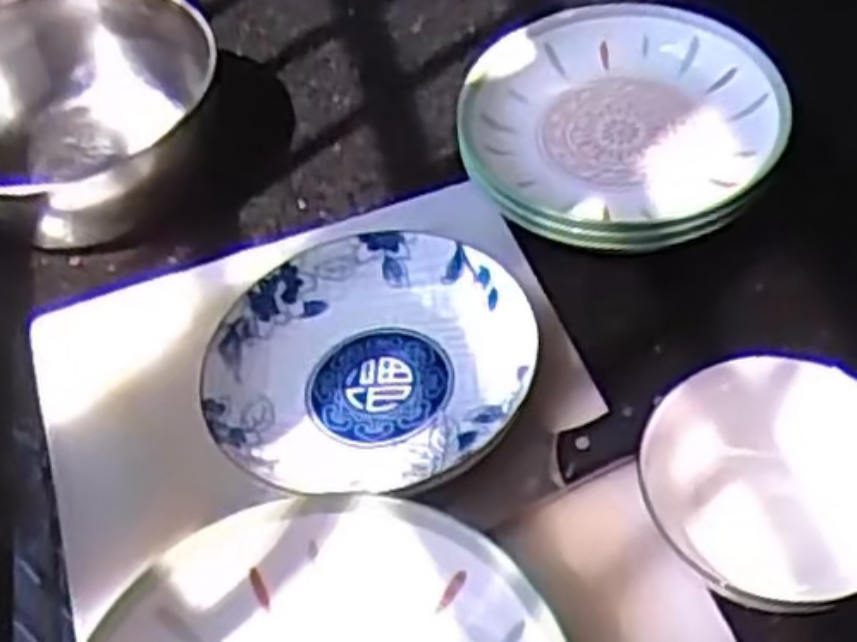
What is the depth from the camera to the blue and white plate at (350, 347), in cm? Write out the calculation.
Opposite edges: (201, 364), (538, 364)
True size parallel to the image plane ≈ 18.5 cm
Size in pixels = 538 - 201 = 337 px
Focal length ≈ 1130 px
Distance = focal length * true size / size in pixels = 1130 * 18.5 / 337 = 62.0 cm
